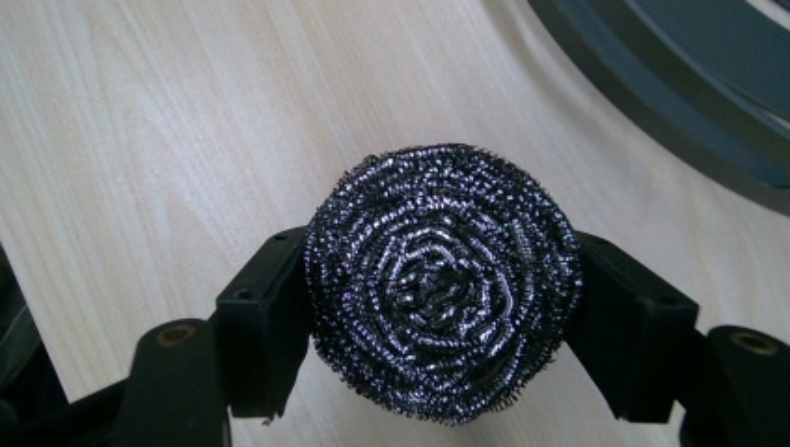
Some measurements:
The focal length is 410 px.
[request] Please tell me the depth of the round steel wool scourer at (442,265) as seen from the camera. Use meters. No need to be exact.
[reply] I'd say 0.08 m.
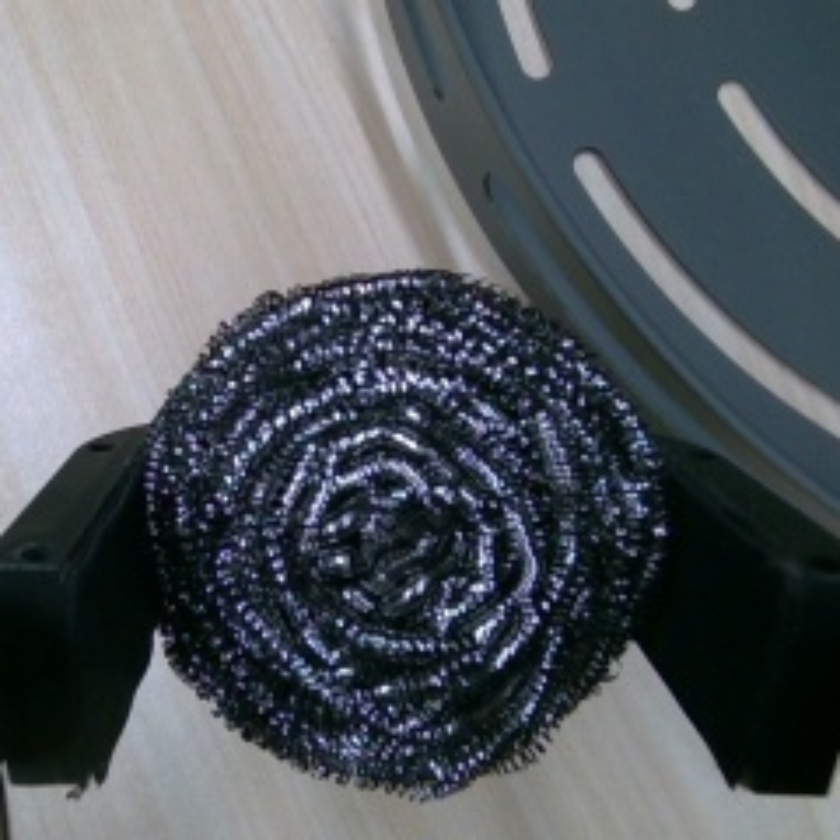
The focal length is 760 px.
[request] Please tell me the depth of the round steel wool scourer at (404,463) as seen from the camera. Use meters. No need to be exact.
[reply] I'd say 0.08 m.
